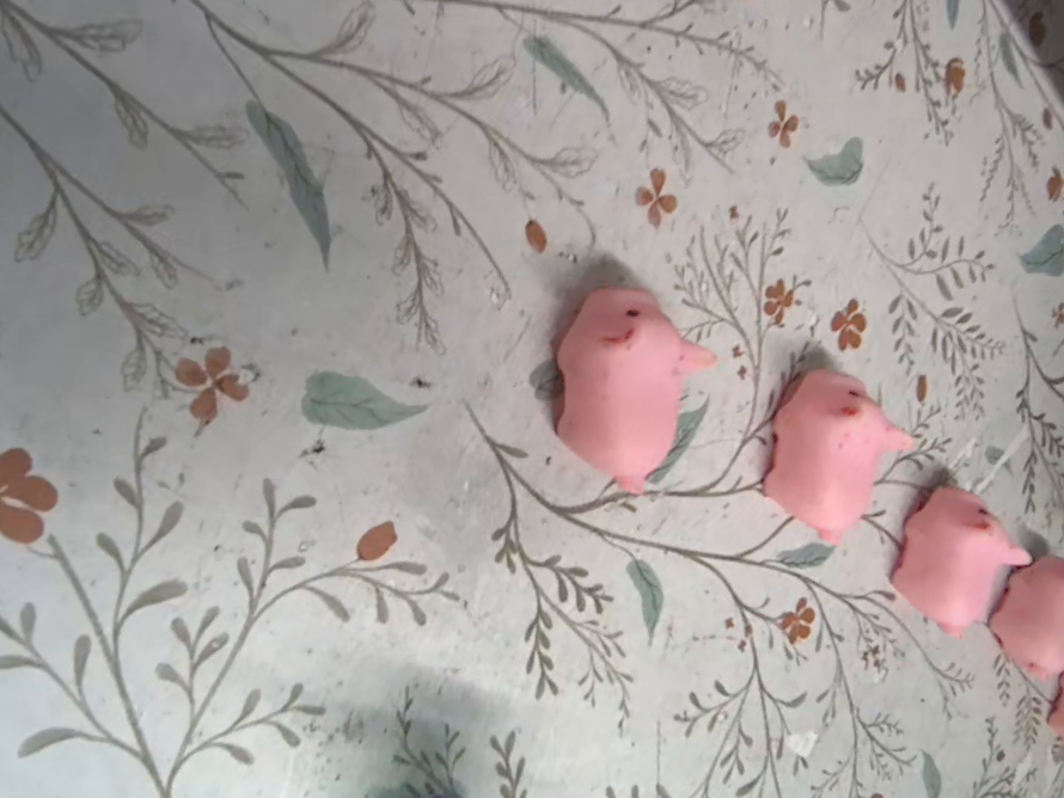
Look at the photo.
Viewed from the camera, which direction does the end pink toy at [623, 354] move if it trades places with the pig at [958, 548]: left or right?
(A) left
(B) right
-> B
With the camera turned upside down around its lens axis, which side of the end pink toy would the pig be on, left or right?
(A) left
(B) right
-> A
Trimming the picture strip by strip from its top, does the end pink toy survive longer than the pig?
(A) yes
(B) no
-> B
